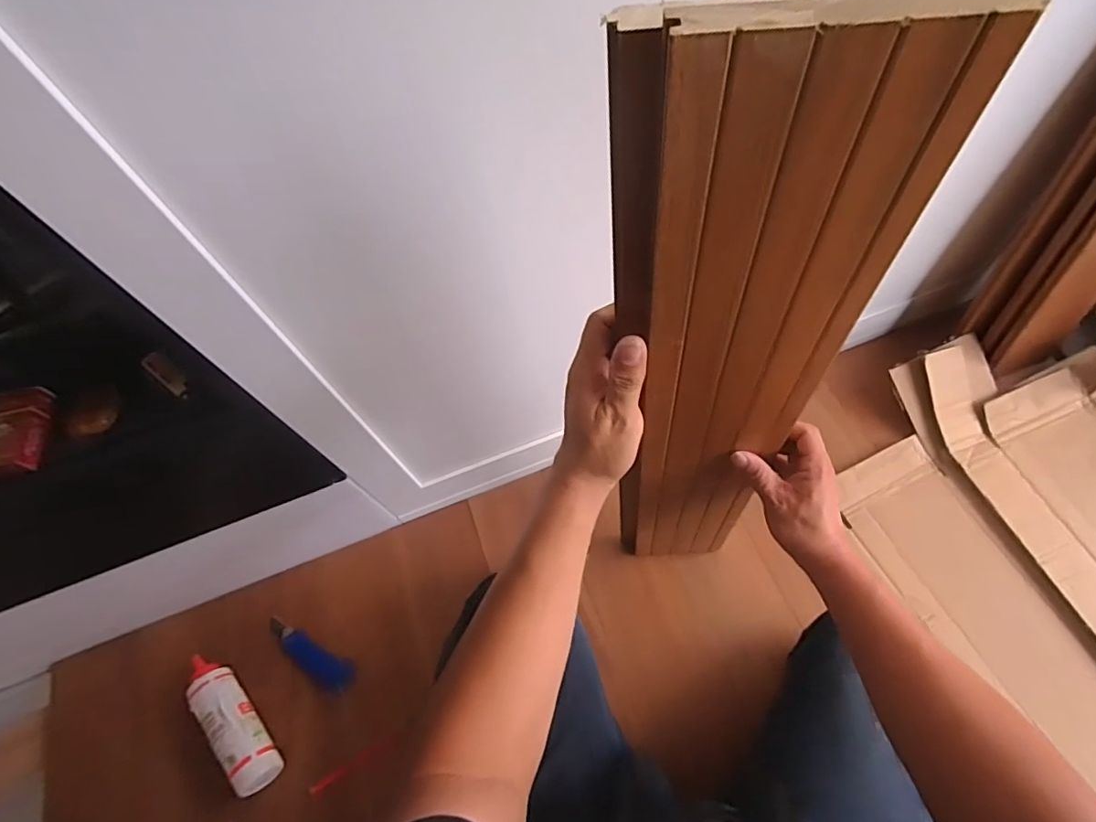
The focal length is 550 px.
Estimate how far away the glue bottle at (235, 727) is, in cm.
77.4
